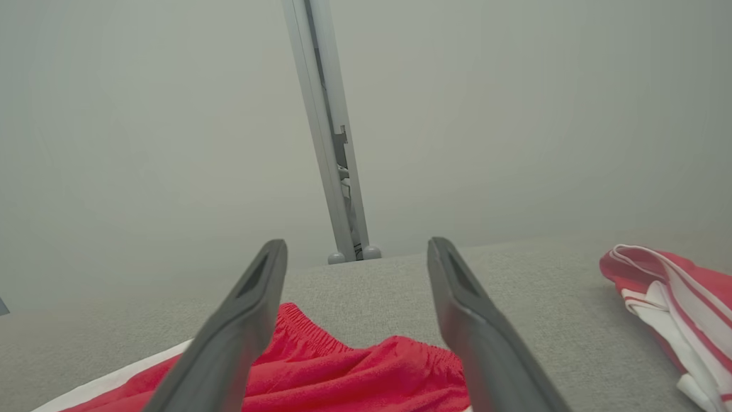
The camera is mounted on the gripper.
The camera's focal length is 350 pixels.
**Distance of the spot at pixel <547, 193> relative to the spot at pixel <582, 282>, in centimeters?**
38.1

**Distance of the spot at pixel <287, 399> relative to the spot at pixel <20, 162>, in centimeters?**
88.9

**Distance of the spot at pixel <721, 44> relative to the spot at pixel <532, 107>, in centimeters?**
30.7

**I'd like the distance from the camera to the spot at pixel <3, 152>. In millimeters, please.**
701

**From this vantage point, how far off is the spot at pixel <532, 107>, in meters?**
0.618

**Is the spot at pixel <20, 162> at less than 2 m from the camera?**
Yep.

